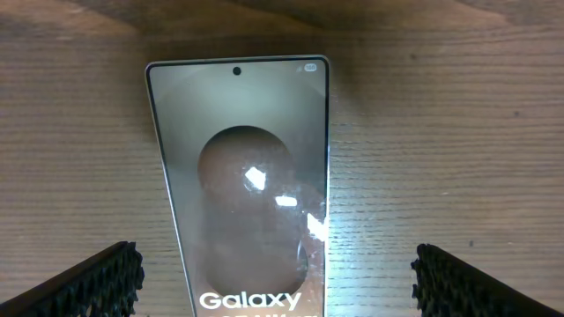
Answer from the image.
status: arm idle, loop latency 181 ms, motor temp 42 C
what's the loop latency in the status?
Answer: The loop latency is 181 ms.
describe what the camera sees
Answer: A phone-like object with "Galaxy" written on it lies on a brown wooden surface, with two dark gripper fingers at the lower edges of the view.
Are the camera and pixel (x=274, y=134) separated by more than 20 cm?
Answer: No.
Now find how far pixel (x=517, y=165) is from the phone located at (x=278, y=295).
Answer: 14.8 cm.
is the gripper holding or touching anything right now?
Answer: No, the gripper fingers are open and not touching anything.
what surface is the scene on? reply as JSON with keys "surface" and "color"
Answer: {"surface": "wood", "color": "brown"}
